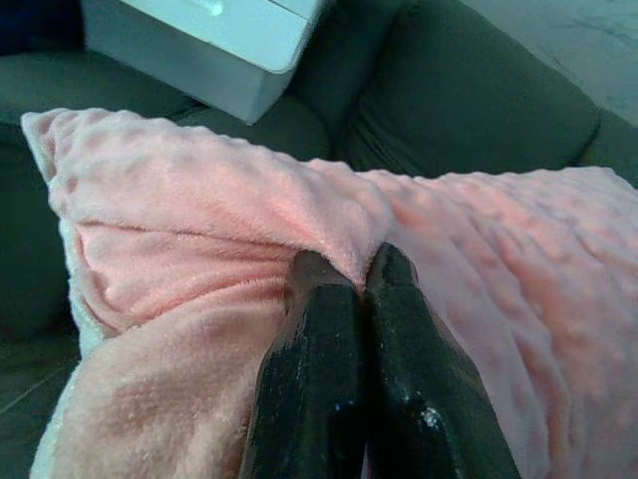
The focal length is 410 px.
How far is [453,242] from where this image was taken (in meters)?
0.15

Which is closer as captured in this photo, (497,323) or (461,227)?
(497,323)

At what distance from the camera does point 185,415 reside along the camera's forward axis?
0.07 meters

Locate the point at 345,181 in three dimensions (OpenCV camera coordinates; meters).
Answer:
(0.008, -0.020, 0.130)

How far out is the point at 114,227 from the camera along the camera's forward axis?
0.13 m

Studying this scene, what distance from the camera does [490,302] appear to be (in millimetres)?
144

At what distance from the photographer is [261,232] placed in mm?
107

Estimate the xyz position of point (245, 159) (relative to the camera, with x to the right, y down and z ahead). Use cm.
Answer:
(-2.3, -2.6, 12.4)

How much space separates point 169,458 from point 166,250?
0.06 metres

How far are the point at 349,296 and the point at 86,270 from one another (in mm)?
88

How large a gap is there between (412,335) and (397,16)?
1075 mm

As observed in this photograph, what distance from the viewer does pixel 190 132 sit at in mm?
152

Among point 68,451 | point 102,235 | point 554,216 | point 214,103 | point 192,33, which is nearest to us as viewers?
point 68,451

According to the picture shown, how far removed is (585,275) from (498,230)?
0.04 metres

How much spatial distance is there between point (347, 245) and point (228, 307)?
0.03 m

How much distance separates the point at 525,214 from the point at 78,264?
19.6 centimetres

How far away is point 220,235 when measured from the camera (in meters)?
0.11

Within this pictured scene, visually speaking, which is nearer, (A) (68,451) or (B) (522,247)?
(A) (68,451)

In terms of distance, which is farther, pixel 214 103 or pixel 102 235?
pixel 214 103

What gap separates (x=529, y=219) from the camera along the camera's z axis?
0.20m

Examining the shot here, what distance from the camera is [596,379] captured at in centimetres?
15.7

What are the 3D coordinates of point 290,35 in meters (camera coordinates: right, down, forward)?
(-0.043, -0.309, 0.595)

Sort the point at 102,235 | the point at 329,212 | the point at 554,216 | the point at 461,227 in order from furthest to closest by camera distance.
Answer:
the point at 554,216
the point at 461,227
the point at 102,235
the point at 329,212
